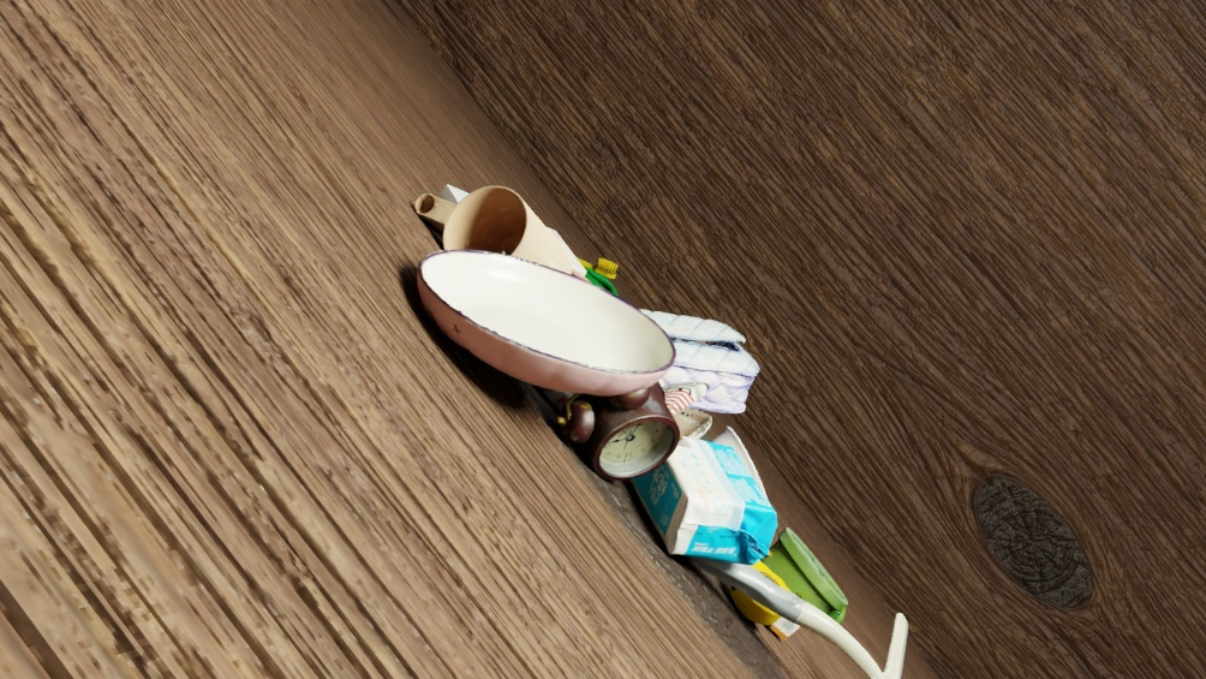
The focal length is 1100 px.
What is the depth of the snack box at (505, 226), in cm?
116.7
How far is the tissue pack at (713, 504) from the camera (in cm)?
93.1
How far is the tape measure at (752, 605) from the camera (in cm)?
99.1
